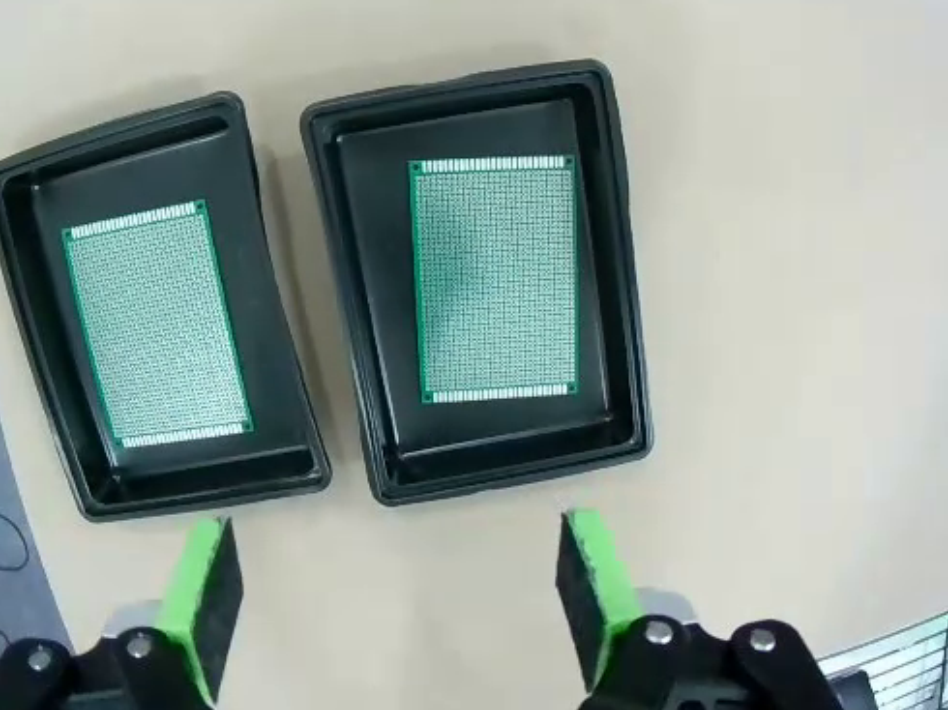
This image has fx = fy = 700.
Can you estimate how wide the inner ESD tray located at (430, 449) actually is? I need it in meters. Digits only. 0.134
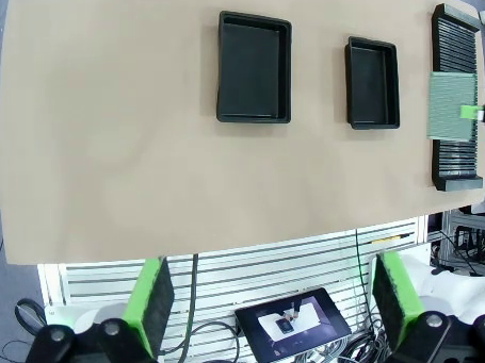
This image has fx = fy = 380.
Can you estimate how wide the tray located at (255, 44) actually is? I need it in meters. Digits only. 0.129
